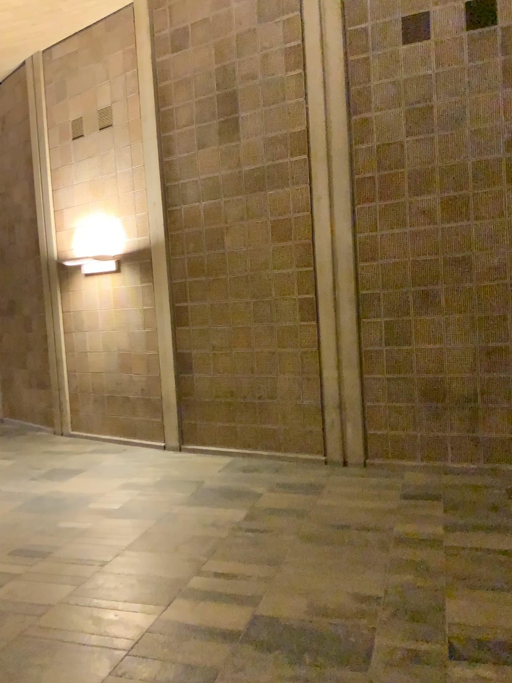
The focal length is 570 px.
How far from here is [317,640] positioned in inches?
99.3

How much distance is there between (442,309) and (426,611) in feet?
8.90

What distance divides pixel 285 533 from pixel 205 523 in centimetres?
60

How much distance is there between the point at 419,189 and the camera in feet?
15.8

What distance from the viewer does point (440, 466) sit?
191 inches

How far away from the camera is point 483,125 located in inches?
180

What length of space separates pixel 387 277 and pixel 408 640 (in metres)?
3.13

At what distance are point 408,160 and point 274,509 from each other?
3083 millimetres

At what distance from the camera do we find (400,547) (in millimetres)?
3400

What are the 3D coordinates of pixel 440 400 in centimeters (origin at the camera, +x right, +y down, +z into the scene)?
(159, 57, 486)

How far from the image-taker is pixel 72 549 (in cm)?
362

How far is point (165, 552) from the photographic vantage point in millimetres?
3514

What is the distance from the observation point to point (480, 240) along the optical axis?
15.2 feet

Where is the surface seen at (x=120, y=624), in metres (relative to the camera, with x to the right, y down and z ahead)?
(-0.65, 1.40, 2.73)

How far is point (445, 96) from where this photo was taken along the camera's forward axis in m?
4.71

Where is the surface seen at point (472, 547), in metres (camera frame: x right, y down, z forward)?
(1.28, 1.26, 3.34)

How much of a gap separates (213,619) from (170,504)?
1666mm
